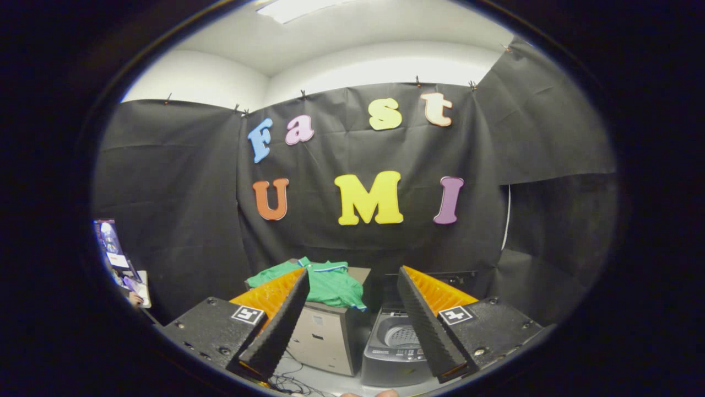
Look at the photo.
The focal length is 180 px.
[request] I'd like to know which is nearer the camera: the point at (264, 160) or the point at (460, 209). Reply in plain English.
[reply] It looks like the point at (460, 209) is nearer.
[request] Say the depth of the point at (446, 242). A rough figure will do. Reply in plain English.
[reply] 861 mm or so.
[request] Compare the point at (336, 108) with the point at (313, 296): which one is closer to the camera? Reply in plain English.
[reply] The closer one is the point at (313, 296).
[request] I want to know how far the point at (253, 235) is from the camera. A rough figure will do. Reply in plain English.
[reply] The camera is 1105 mm from the point at (253, 235).
